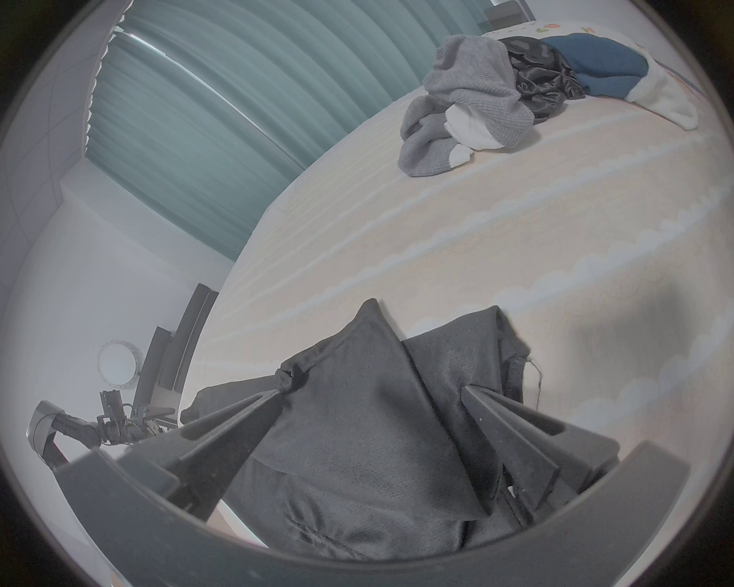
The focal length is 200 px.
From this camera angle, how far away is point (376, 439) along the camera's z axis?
102mm

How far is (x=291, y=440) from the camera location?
14.2 centimetres

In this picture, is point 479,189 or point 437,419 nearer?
point 437,419

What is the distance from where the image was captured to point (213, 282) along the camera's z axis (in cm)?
200.8

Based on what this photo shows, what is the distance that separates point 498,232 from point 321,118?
1.47 m

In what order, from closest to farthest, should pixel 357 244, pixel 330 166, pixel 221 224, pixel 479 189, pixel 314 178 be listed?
pixel 479 189 < pixel 357 244 < pixel 330 166 < pixel 314 178 < pixel 221 224

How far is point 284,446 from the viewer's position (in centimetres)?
14.3

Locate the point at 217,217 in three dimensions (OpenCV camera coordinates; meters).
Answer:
(-1.550, -0.794, 1.684)

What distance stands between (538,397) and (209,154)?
2099 mm

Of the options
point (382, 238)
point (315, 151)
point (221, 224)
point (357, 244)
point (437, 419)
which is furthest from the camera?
point (221, 224)

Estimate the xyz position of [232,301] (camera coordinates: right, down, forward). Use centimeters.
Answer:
(-43.4, 2.5, 56.7)

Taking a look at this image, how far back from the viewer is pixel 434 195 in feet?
0.65

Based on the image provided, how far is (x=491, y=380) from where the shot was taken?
0.08 metres

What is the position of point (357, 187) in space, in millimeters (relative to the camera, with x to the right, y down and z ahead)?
(-17, -198, 343)

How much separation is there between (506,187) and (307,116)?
1472mm

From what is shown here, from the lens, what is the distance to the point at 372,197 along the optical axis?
0.28 meters

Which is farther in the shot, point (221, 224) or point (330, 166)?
point (221, 224)

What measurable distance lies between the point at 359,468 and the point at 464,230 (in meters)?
0.19

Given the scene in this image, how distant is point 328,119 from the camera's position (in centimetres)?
102.6

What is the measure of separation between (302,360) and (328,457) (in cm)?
9.2

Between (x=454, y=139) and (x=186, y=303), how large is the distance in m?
2.75

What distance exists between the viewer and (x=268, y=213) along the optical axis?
3.512ft

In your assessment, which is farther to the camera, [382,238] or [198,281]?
[198,281]
